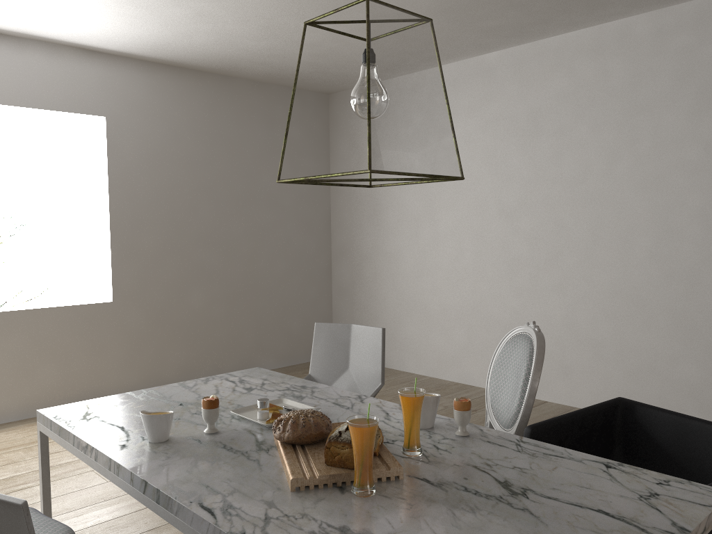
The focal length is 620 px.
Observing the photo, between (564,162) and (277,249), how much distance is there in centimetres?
241

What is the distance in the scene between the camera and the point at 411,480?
55.4 inches

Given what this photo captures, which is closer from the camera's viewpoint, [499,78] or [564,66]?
[564,66]

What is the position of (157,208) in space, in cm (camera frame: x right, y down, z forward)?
(-143, -42, 445)

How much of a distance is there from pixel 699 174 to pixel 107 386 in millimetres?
3921

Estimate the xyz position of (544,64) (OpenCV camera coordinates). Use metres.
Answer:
(1.22, -1.31, 3.99)

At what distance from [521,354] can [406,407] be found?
27.6 inches

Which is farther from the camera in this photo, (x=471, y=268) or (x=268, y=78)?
(x=268, y=78)

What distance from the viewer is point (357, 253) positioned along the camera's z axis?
17.6ft

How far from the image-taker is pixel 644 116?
140 inches

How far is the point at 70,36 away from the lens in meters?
3.80

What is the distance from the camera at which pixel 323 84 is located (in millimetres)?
5144

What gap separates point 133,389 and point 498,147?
3.08m

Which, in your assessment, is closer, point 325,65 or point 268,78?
point 325,65

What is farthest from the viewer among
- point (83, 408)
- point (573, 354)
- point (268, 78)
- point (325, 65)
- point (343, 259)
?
point (343, 259)

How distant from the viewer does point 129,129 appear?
429cm

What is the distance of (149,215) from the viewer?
4.41 meters

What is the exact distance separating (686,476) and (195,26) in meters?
3.35

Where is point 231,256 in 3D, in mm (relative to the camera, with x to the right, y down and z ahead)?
(-989, -85, 4888)

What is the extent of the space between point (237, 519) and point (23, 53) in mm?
3652

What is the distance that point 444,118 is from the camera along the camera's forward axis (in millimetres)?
1385

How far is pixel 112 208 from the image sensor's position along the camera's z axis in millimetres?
4226

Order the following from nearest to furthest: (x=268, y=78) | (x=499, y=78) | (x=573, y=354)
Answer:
(x=573, y=354)
(x=499, y=78)
(x=268, y=78)
